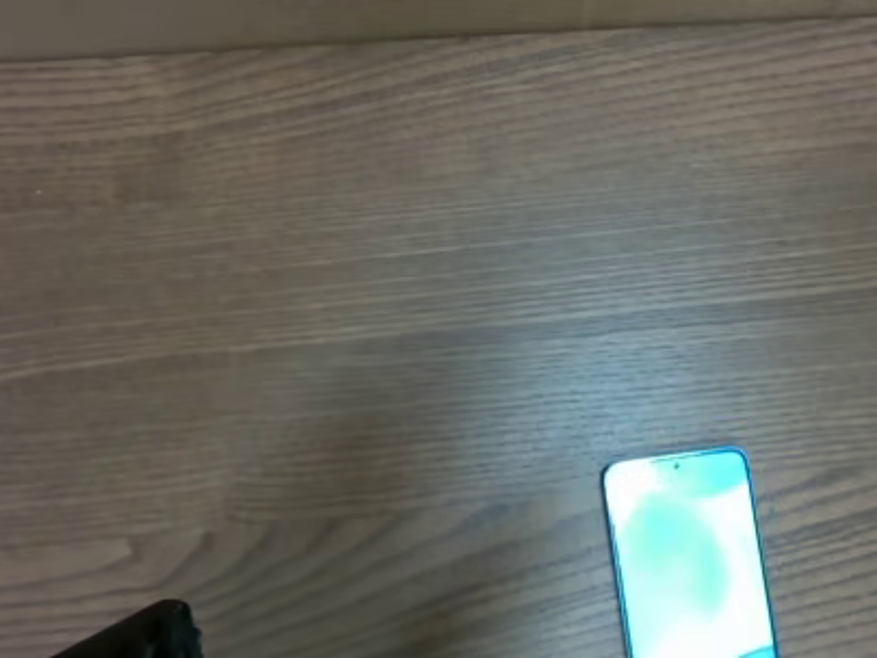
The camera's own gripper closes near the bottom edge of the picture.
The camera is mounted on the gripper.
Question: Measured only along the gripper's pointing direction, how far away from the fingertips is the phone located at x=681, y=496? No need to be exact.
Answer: ~9 inches.

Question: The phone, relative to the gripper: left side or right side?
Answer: Right.

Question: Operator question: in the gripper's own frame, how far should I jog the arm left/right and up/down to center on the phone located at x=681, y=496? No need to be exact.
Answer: Right: 3 inches, down: 5 inches.

